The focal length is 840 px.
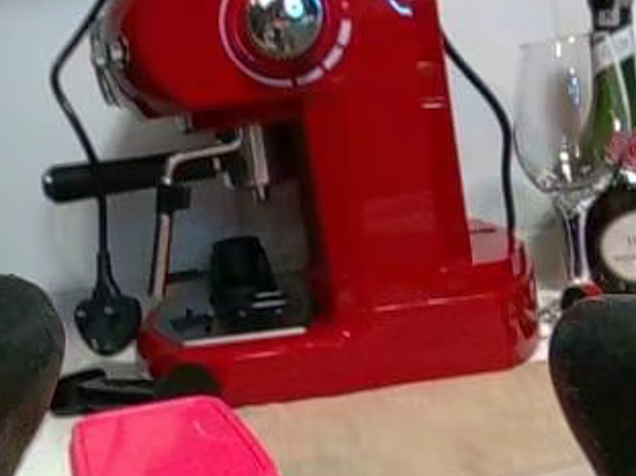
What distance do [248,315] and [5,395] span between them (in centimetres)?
51.3

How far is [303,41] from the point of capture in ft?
1.624

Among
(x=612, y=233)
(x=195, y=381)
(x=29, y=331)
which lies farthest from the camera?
(x=612, y=233)

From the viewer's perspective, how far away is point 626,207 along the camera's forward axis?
622 millimetres

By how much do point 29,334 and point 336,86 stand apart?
0.434 m

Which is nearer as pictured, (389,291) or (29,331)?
(29,331)

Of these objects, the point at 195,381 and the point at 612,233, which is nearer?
the point at 195,381

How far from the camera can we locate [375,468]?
1.358 feet

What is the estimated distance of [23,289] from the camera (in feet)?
0.302

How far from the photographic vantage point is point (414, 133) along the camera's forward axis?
512 mm

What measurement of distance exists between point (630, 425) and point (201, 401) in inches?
10.52

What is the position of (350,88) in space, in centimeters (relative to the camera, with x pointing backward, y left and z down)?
(-50.7, -1.9, -9.0)

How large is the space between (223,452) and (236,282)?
35.2cm

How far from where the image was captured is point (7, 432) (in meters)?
0.081

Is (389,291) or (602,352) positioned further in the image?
(389,291)

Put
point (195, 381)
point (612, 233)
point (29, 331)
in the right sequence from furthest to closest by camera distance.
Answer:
point (612, 233)
point (195, 381)
point (29, 331)

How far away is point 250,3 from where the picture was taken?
1.602 ft

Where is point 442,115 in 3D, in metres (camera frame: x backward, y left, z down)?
(-0.519, -0.075, -0.075)

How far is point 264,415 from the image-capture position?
500 mm

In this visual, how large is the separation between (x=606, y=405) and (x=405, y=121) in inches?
16.91

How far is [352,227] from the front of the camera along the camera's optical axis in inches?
20.35

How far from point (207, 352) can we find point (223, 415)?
20.4cm

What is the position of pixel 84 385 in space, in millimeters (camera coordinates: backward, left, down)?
(-536, 154, 98)
